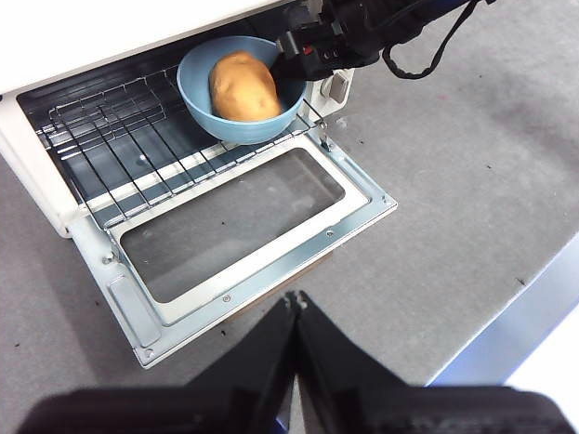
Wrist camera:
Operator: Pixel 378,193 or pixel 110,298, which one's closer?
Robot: Pixel 110,298 is nearer.
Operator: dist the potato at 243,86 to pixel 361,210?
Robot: ~172 millimetres
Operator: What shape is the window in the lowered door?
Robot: The window is a rectangle with rounded corners.
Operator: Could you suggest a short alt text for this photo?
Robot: Robot arm at an open toaster oven
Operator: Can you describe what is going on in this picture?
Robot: A small white toaster oven stands on a grey surface with its door folded down. A black robotic gripper is at the rim of a blue bowl holding a brown, potato-like item, which rests on the wire rack. Another dark gripper is blurry in the foreground.
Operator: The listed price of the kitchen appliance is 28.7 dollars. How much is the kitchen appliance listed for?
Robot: It is listed at 28.7 dollars.
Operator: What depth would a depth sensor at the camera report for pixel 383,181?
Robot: It's roughly 514 millimetres from the lens.
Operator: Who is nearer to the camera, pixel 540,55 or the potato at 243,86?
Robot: The potato at 243,86 is nearer the lens.
